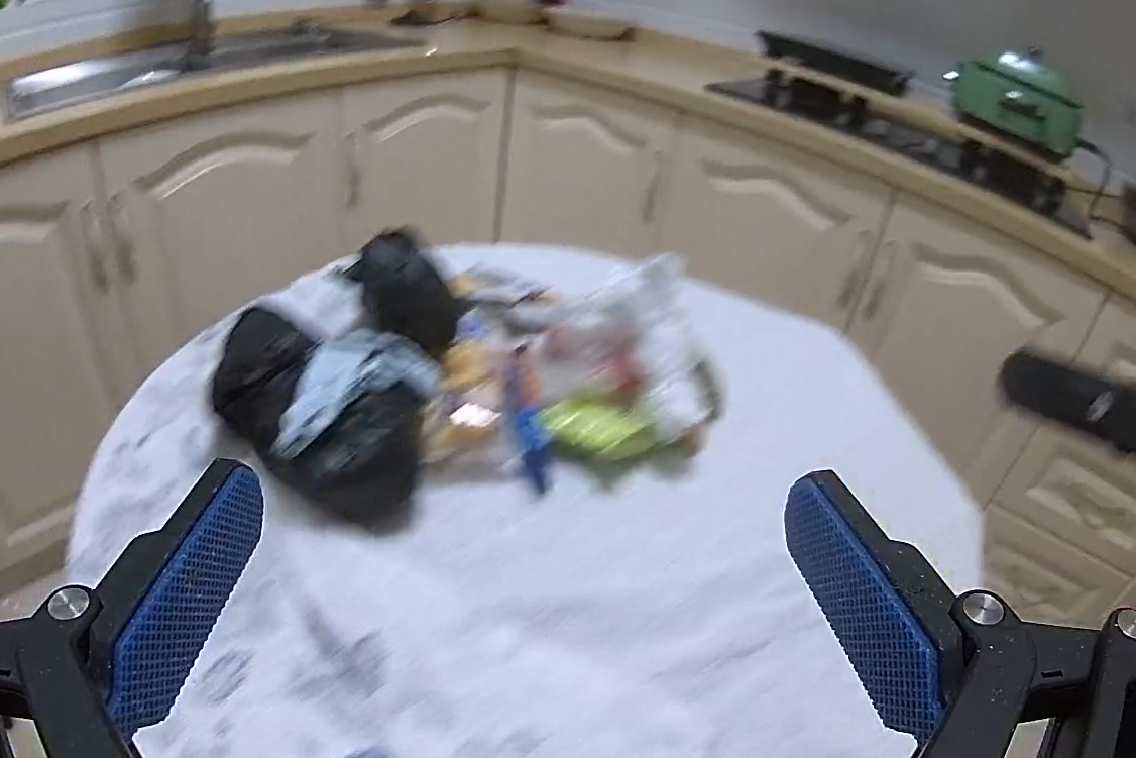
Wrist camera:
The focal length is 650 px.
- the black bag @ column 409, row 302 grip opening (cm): 5.3
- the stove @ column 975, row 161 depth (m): 0.972
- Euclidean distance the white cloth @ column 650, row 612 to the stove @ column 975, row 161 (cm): 112.7
